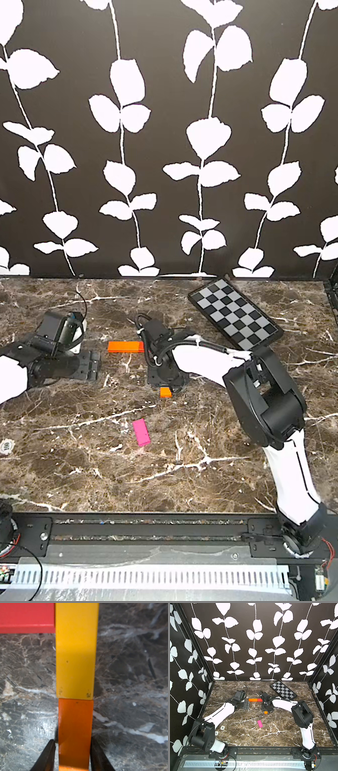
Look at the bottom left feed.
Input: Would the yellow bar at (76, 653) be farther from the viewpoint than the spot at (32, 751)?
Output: No
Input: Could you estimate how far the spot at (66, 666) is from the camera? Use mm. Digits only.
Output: 69
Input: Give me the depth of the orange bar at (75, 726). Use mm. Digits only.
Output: 79
